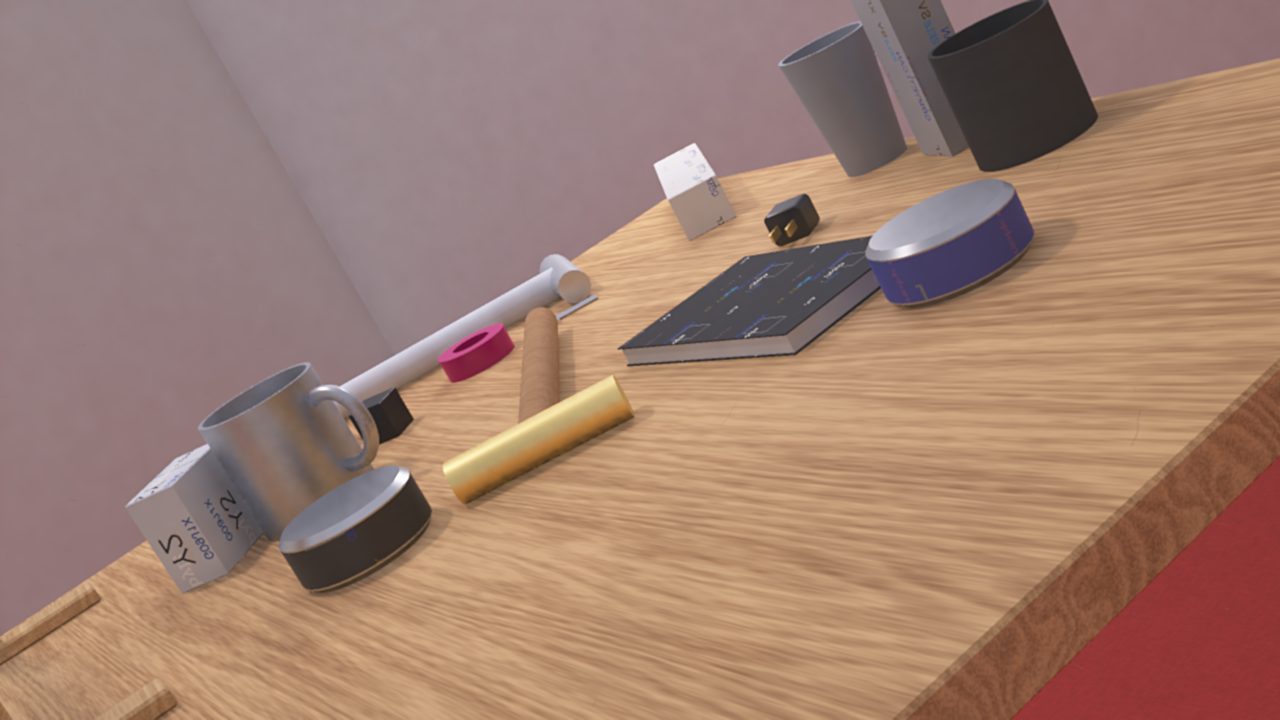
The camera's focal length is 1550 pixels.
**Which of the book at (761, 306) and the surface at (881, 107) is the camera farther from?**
The surface at (881, 107).

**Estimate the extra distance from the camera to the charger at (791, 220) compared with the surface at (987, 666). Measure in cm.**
About 57.4 centimeters.

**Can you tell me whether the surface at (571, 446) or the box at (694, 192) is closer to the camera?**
The surface at (571, 446).

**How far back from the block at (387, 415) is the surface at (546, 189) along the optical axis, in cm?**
About 358.8 centimeters.

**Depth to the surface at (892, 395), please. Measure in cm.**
About 71.6 centimeters.

